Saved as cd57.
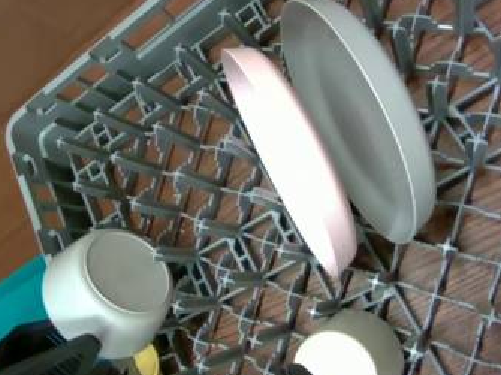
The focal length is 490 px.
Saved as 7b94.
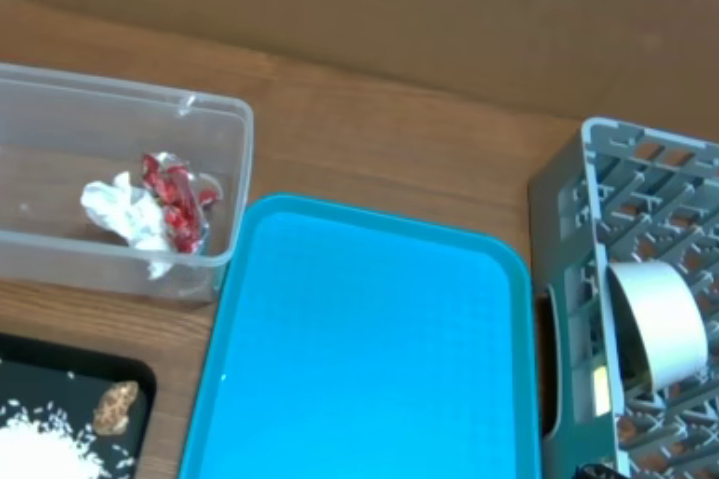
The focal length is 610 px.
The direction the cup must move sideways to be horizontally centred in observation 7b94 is left.
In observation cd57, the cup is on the left.
